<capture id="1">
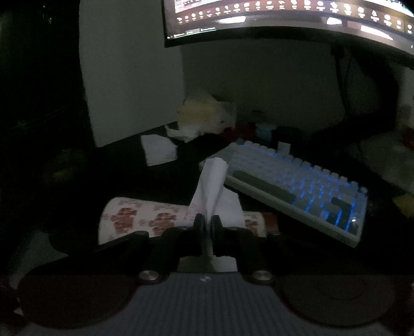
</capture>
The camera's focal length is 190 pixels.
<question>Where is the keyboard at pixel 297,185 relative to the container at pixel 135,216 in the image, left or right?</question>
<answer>Right</answer>
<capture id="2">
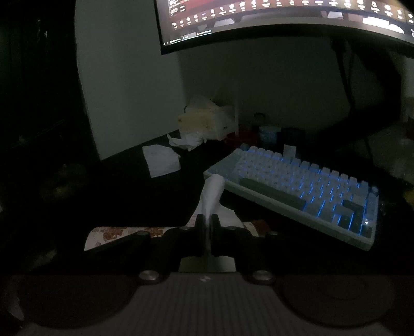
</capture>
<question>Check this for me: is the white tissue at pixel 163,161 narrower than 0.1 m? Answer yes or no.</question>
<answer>Yes</answer>
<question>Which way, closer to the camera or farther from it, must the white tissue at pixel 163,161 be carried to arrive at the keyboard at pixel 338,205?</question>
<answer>Closer</answer>
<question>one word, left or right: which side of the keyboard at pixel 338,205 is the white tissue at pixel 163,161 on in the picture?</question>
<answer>Left</answer>
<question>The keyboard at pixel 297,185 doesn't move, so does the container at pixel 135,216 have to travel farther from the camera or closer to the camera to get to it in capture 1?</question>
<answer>Farther</answer>
